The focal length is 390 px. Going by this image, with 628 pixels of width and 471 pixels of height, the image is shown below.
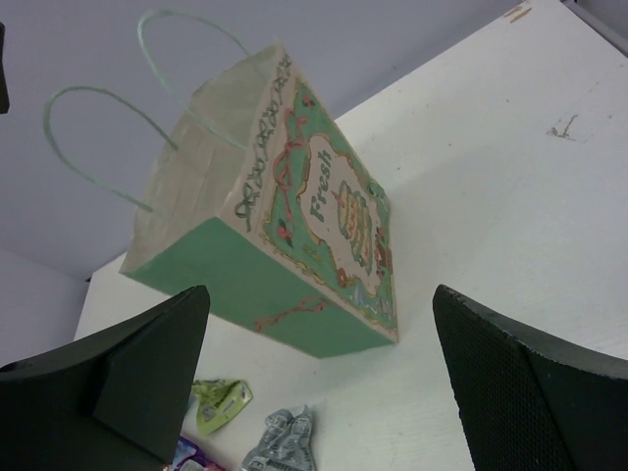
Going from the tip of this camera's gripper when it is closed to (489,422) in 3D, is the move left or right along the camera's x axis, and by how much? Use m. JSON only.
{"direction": "right", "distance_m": 0.045}

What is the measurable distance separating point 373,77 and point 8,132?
2.097ft

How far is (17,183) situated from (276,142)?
70.8cm

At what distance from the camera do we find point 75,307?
95.6 centimetres

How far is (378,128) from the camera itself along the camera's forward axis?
61.6cm

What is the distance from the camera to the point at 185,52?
0.59m

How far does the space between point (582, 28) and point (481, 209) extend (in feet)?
0.91

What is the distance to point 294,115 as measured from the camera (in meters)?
0.34

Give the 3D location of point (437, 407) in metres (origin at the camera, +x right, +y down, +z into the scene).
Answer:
(0.113, 0.163, 0.375)

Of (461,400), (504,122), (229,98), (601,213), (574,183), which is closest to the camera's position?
(461,400)

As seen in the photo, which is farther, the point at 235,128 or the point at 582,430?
the point at 235,128

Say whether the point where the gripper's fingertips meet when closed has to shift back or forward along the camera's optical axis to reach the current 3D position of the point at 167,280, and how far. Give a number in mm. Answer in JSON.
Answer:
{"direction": "forward", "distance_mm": 152}

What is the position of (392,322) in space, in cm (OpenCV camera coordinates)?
(7.8, 9.0, 43.0)

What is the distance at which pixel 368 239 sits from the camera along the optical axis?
1.418 ft

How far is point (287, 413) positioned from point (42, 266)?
2.701ft

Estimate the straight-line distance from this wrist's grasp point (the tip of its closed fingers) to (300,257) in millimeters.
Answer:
164

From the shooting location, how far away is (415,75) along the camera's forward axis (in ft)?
2.05

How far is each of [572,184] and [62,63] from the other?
71.8 centimetres

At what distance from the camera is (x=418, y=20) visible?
1.968 ft

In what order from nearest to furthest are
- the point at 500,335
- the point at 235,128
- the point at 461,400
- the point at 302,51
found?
the point at 500,335 < the point at 461,400 < the point at 235,128 < the point at 302,51

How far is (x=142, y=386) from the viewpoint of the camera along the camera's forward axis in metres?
0.10

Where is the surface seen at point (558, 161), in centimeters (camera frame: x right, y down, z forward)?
(26.1, -8.8, 42.1)

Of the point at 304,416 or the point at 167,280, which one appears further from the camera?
the point at 304,416

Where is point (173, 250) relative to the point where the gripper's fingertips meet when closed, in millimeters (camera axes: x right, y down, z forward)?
(-106, -11, 129)

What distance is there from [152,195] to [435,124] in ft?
1.31

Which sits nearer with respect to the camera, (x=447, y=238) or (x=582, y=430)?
(x=582, y=430)

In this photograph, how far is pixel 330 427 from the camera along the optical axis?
16.83 inches
